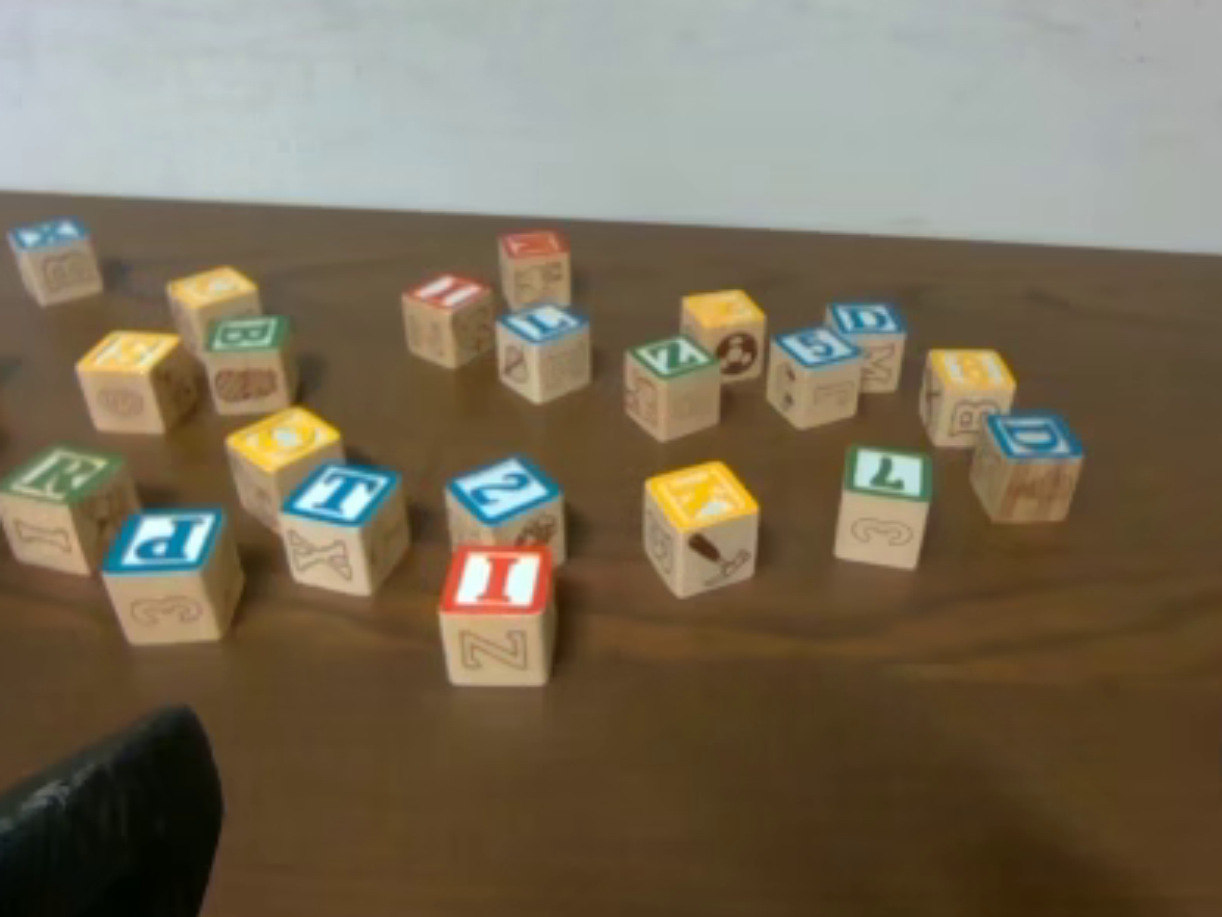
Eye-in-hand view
Numbering the items starting from the image's left edge, which gets number 1, the yellow block at (x=294, y=431) or the cube at (x=702, y=516)? Return JSON.
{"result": "the yellow block"}
Placing cropped thumbnails of the cube at (x=702, y=516) and the yellow block at (x=294, y=431) side by side in their original left-to-right order, which would be at the left end, the cube at (x=702, y=516) or the yellow block at (x=294, y=431)? Return JSON.
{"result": "the yellow block"}
